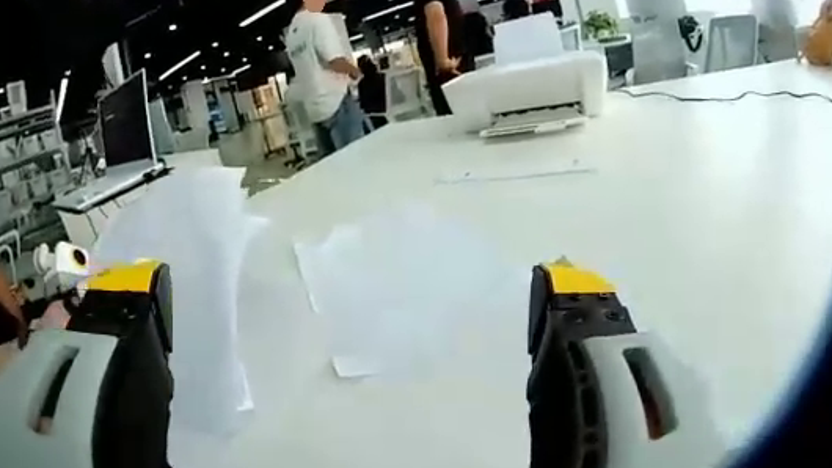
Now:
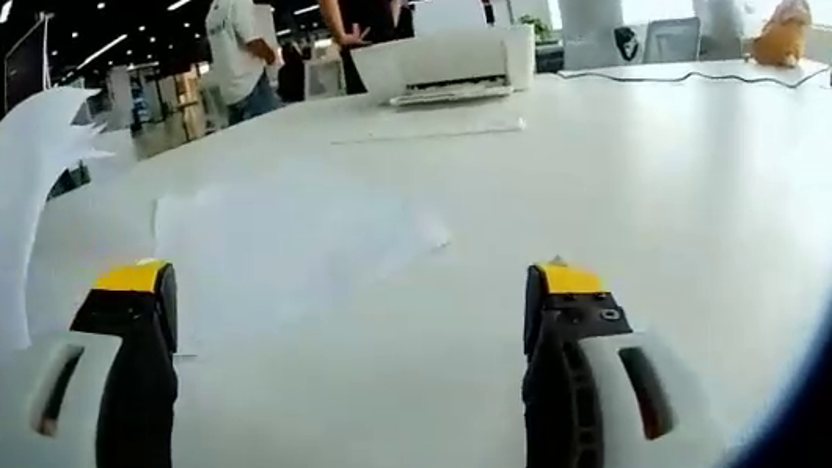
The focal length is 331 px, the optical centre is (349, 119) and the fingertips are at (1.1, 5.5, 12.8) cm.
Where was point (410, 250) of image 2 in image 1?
[508, 294]
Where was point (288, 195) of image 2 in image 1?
[407, 243]
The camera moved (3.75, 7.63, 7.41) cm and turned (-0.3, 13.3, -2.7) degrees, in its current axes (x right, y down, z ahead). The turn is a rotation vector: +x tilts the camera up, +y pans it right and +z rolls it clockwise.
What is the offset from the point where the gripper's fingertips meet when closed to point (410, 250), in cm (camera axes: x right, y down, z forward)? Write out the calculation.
In image 1: (508, 294)
Lens distortion: too large to triangulate
Estimated depth ≈ 19.8 cm
Right of the camera ≈ 3.9 cm
Down from the camera ≈ 8.4 cm
From the fingertips = (right, down, depth) - fingertips = (3.9, 8.4, 19.8) - (1.1, 5.5, 12.8) = (2.8, 2.9, 7.0) cm
Between the fingers? no
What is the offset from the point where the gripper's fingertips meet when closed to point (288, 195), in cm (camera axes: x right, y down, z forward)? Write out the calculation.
In image 1: (407, 243)
Lens distortion: too large to triangulate
Estimated depth ≈ 33.3 cm
Right of the camera ≈ -6.4 cm
Down from the camera ≈ 7.9 cm
From the fingertips = (right, down, depth) - fingertips = (-6.4, 7.9, 33.3) - (1.1, 5.5, 12.8) = (-7.5, 2.4, 20.5) cm
Between the fingers? no
